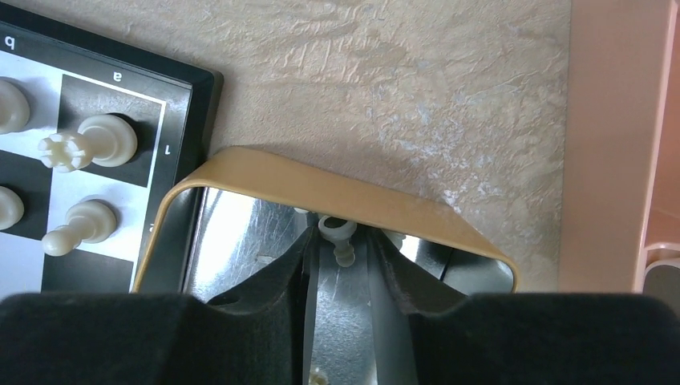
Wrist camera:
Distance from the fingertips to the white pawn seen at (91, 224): 9 centimetres.
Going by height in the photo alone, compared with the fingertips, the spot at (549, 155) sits higher.
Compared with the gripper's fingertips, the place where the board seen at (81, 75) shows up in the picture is higher.
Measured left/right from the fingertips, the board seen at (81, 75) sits 9 centimetres left.
